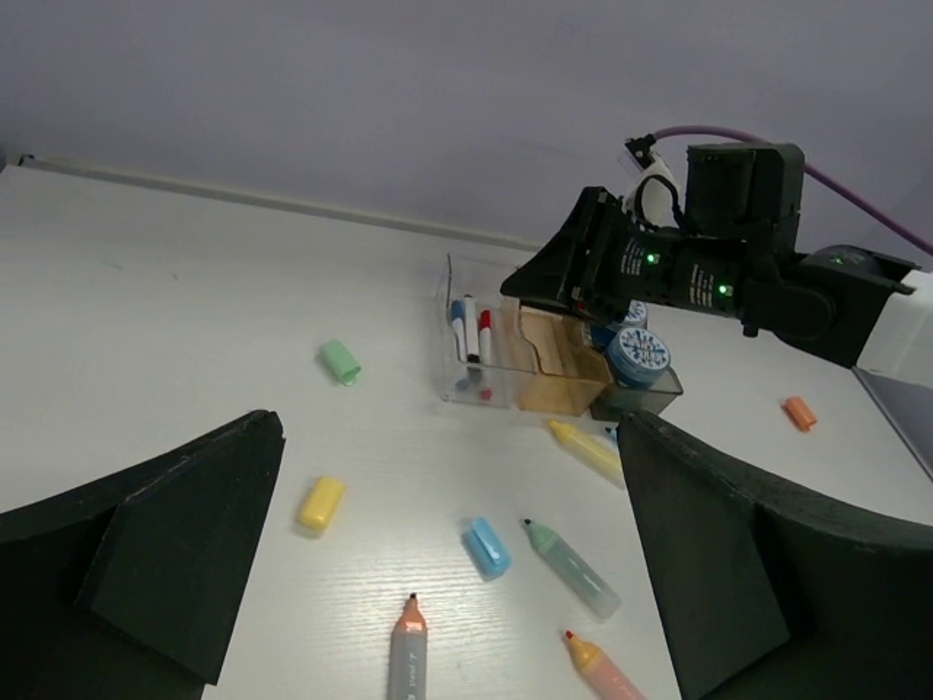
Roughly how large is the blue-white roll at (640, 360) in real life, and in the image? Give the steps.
Real size: about 6.0 cm
Edge pixels: (617, 336), (658, 378)
Size in the image = sqrt((658 - 617)^2 + (378 - 336)^2) = 59 px
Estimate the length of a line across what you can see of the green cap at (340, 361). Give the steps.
Real size: about 4.6 cm
Edge pixels: (325, 343), (355, 380)
Size in the image = sqrt((355 - 325)^2 + (380 - 343)^2) = 48 px
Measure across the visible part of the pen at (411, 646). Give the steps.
Real size: about 2.4 cm
Edge pixels: (391, 646), (426, 647)
Size in the image = sqrt((426 - 391)^2 + (647 - 646)^2) = 35 px
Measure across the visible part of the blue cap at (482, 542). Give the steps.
Real size: about 4.6 cm
Edge pixels: (471, 524), (501, 573)
Size in the image = sqrt((501 - 471)^2 + (573 - 524)^2) = 57 px
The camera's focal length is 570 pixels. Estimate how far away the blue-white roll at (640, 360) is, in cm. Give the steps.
Depth = focal length * real size / size in the image = 570 * 6.0 / 59 = 58.0 cm
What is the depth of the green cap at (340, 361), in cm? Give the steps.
Depth = focal length * real size / size in the image = 570 * 4.6 / 48 = 54.6 cm
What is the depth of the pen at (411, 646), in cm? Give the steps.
Depth = focal length * real size / size in the image = 570 * 2.4 / 35 = 39.1 cm
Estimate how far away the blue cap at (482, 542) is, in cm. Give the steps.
Depth = focal length * real size / size in the image = 570 * 4.6 / 57 = 46.0 cm
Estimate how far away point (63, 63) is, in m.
0.570
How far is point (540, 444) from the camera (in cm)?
56.7
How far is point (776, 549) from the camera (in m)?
0.074
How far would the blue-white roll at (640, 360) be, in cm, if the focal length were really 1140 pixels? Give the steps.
Depth = focal length * real size / size in the image = 1140 * 6.0 / 59 = 115.9 cm
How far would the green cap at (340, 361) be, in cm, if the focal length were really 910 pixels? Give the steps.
Depth = focal length * real size / size in the image = 910 * 4.6 / 48 = 87.2 cm
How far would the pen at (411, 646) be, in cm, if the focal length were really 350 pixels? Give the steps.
Depth = focal length * real size / size in the image = 350 * 2.4 / 35 = 24.0 cm
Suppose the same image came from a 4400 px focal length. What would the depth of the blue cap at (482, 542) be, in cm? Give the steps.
Depth = focal length * real size / size in the image = 4400 * 4.6 / 57 = 355.1 cm
